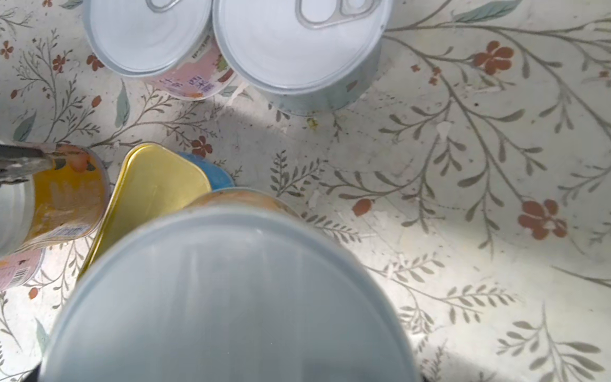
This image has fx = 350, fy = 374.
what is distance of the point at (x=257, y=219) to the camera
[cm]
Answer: The depth is 6.9cm.
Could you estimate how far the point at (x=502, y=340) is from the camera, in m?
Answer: 0.202m.
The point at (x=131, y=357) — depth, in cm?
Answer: 6.3cm or so.
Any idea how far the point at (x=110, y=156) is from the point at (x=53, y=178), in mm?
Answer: Close to 52mm.
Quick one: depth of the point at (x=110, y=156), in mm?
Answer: Roughly 226mm.
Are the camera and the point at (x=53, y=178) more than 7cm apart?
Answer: Yes.
